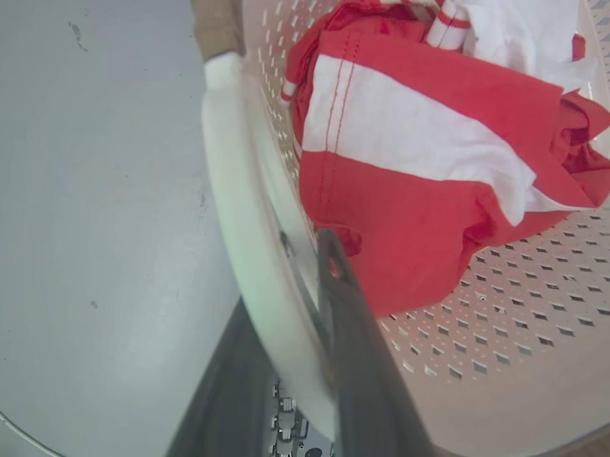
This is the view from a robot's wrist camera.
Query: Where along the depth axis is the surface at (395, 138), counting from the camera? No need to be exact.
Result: About 0.16 m.
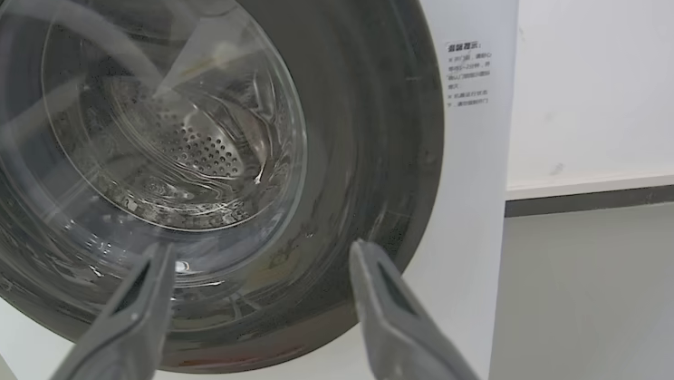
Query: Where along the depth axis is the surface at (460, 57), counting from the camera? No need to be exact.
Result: About 0.35 m.
